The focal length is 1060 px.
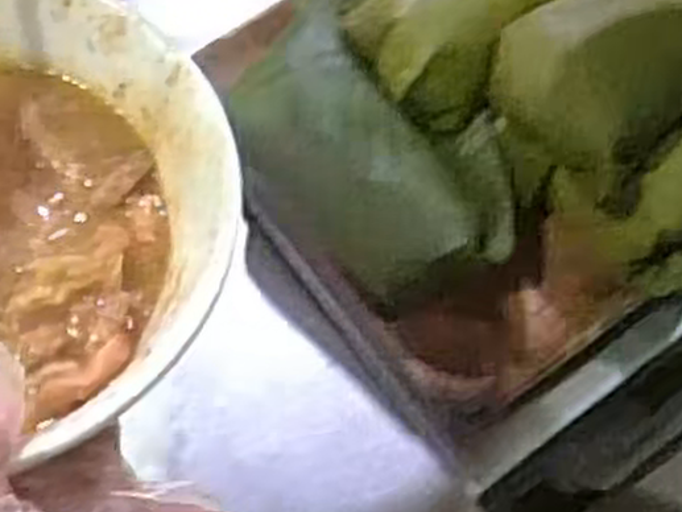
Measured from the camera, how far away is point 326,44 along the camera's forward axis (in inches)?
20.64

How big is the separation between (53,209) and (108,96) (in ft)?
0.143

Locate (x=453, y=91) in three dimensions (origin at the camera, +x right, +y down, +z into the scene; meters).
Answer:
(0.055, -0.081, 0.516)

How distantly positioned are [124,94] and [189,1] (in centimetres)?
36.4

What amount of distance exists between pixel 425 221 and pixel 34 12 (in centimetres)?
22.4

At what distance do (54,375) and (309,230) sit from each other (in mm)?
230

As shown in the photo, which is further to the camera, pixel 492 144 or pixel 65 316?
pixel 492 144

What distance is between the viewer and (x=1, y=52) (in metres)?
0.346

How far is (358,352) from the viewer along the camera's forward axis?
558 mm

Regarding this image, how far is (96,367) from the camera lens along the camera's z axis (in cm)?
29.4

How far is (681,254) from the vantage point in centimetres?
52.3

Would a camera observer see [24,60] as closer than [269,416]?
Yes

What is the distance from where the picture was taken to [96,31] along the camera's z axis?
336 mm

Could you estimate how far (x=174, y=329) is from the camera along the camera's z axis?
0.937 feet

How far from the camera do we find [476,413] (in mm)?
531

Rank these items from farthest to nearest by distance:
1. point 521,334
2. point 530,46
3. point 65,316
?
1. point 521,334
2. point 530,46
3. point 65,316

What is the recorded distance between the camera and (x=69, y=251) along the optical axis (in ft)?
1.022

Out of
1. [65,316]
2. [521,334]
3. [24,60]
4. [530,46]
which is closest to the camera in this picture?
[65,316]

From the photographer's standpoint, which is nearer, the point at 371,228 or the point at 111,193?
the point at 111,193

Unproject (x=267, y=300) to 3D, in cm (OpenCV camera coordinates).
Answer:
(-3.9, 2.3, 57.0)

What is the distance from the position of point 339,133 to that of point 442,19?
0.075 metres

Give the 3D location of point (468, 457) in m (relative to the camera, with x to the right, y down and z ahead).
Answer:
(0.064, 0.099, 0.535)

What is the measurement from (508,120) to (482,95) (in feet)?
0.060
